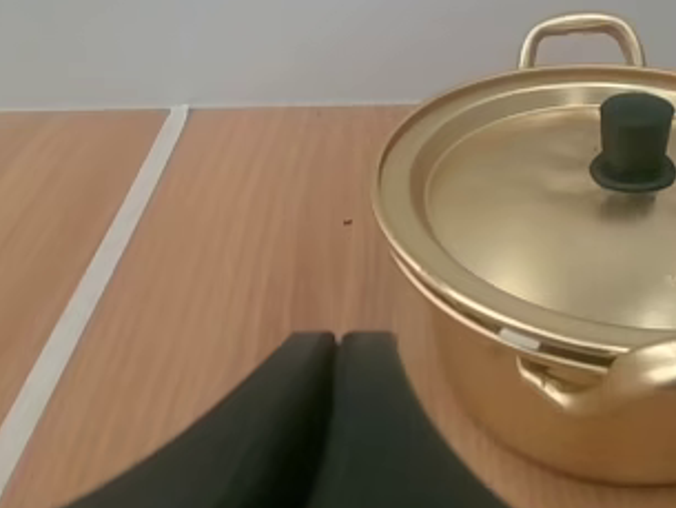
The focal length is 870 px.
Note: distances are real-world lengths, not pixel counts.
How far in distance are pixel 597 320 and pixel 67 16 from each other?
1.198 feet

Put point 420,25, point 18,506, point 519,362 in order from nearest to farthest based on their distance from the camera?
point 519,362
point 18,506
point 420,25

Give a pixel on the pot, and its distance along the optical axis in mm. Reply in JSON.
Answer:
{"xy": [646, 402], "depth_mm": 211}

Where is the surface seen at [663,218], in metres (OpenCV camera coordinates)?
(0.100, -0.011, 0.257)

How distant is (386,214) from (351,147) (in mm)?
190

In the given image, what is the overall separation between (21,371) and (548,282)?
8.02 inches

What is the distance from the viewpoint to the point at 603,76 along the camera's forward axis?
13.23 inches

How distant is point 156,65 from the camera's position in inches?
19.54

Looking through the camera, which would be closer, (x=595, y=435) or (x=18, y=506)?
(x=595, y=435)

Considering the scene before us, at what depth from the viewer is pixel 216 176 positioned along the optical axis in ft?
1.465

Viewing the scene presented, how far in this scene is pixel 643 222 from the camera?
256mm

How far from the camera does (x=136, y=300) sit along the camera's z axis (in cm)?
37.0

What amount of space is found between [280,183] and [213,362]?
12.8 cm

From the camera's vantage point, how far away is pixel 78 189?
0.446 metres

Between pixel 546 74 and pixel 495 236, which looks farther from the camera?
pixel 546 74

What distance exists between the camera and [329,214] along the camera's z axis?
0.410 meters

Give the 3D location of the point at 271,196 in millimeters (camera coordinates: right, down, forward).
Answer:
(-32, -29, 427)

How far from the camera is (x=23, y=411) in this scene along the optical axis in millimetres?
324
